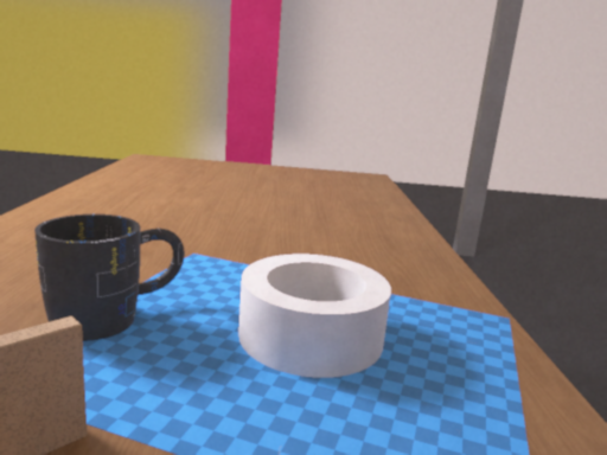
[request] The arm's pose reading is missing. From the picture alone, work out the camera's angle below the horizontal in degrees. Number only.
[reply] 17
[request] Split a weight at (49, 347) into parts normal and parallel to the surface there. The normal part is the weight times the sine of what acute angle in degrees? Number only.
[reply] 0
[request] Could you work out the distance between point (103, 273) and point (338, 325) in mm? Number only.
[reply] 166
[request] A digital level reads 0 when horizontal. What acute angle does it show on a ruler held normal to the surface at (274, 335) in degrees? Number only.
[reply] 0
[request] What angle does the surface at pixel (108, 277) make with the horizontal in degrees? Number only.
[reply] 88
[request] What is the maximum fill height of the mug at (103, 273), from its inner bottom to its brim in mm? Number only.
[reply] 70
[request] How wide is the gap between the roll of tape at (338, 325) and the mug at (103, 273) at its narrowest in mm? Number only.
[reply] 63
